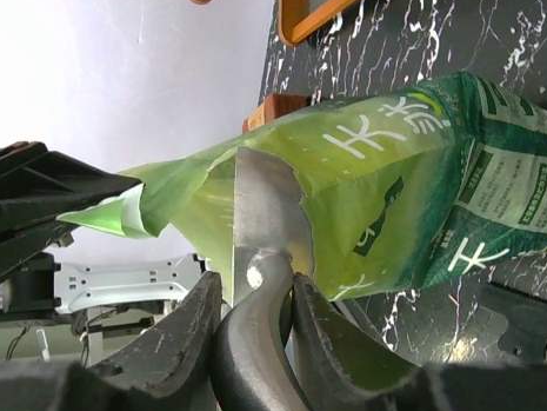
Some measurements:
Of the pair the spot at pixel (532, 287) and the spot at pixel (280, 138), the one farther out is the spot at pixel (532, 287).
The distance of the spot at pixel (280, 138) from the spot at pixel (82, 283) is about 498 millimetres.
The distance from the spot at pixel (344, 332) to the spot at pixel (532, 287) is 296 millimetres.
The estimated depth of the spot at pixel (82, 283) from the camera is 608 millimetres.
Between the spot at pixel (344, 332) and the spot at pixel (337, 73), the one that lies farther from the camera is the spot at pixel (337, 73).
